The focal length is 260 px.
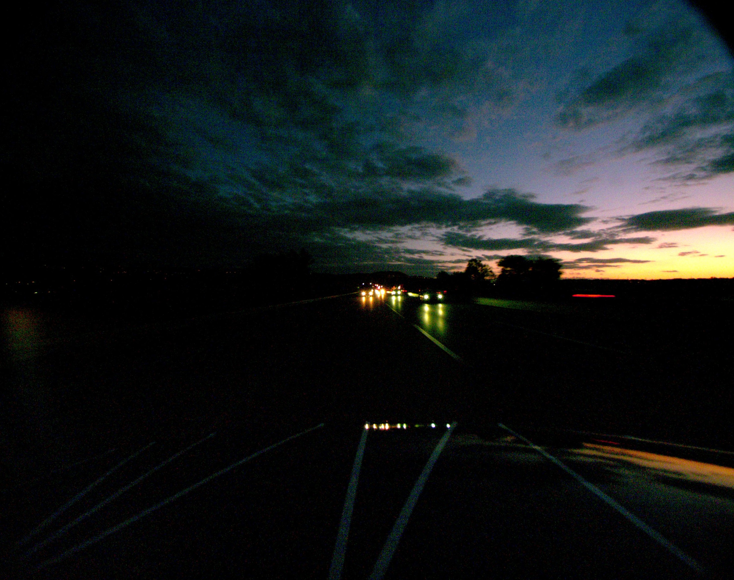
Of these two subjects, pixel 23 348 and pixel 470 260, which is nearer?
pixel 23 348

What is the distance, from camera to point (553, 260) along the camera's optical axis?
46.5 m

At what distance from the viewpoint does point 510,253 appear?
58.7 m

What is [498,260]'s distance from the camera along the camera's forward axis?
2371 inches

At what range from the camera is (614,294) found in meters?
19.9

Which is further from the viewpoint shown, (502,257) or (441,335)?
(502,257)

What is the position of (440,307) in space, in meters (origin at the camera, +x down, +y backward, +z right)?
(1.22, -21.75, 6.07)

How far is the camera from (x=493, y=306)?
20.2 meters

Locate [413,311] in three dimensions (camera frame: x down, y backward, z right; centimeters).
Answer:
(134, -1906, 335)

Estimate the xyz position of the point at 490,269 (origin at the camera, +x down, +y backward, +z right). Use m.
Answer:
(-6.58, -72.94, 34.39)

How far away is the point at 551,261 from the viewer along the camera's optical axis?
46761mm

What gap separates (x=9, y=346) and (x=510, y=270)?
6580cm

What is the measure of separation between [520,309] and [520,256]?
47161mm

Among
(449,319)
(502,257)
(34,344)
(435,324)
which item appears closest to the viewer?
(34,344)

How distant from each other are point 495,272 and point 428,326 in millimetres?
70660

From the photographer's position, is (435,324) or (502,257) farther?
(502,257)

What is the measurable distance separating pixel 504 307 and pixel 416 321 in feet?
31.3

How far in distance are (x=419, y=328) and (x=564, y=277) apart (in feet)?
161

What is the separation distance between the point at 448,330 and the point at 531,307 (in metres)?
8.85

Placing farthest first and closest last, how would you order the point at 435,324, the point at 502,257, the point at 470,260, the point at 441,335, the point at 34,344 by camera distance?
the point at 470,260 → the point at 502,257 → the point at 435,324 → the point at 441,335 → the point at 34,344

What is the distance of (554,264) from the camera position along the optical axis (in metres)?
46.0

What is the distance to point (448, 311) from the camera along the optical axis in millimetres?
18334

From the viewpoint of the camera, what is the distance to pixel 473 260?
77.6 metres
